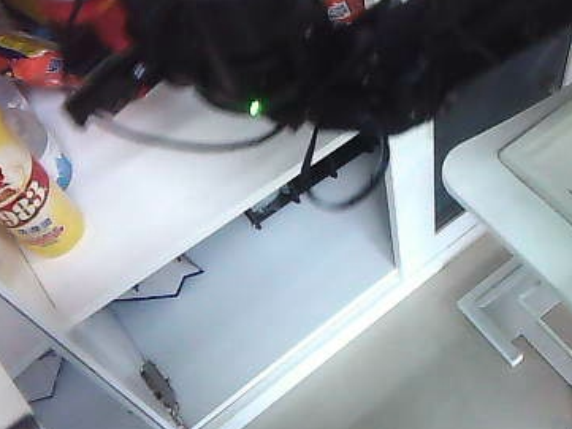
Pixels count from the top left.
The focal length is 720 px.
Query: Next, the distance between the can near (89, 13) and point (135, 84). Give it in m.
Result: 0.065 m
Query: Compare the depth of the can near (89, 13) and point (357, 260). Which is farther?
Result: point (357, 260)
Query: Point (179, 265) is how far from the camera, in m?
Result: 1.208 m
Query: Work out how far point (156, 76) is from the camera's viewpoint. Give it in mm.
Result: 469 mm
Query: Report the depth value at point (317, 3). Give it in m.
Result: 0.397 m
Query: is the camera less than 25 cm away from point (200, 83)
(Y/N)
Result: N
